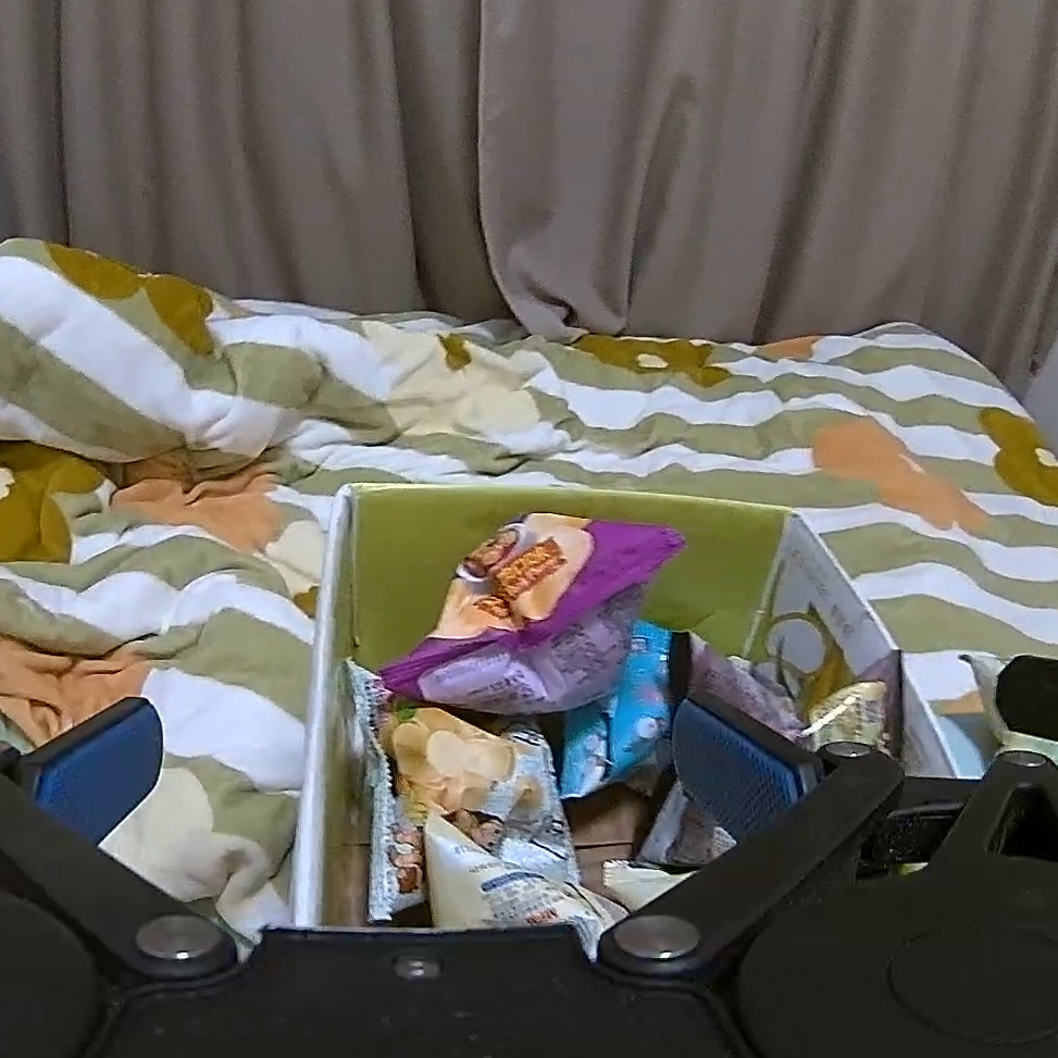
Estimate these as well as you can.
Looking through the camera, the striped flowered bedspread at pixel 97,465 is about 86 cm away.
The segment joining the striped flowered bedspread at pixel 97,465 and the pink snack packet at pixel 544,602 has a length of 67 cm.
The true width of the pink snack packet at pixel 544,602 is 8 cm.
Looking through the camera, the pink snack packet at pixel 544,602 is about 33 cm away.
